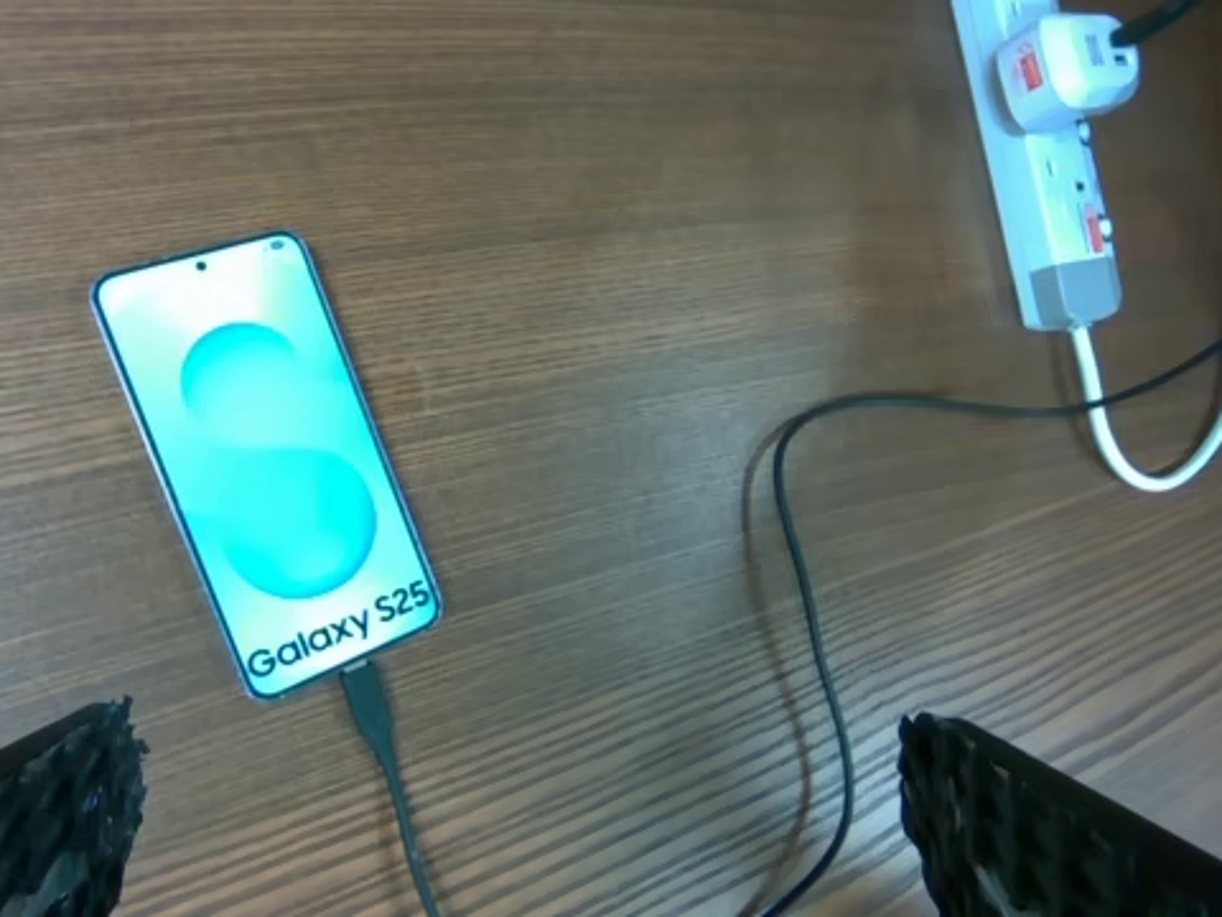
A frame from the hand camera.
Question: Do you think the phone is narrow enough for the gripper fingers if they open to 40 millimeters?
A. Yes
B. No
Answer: B

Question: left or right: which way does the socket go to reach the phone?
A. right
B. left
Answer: B

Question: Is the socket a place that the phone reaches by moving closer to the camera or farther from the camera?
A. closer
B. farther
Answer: B

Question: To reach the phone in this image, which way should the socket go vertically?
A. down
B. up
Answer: A

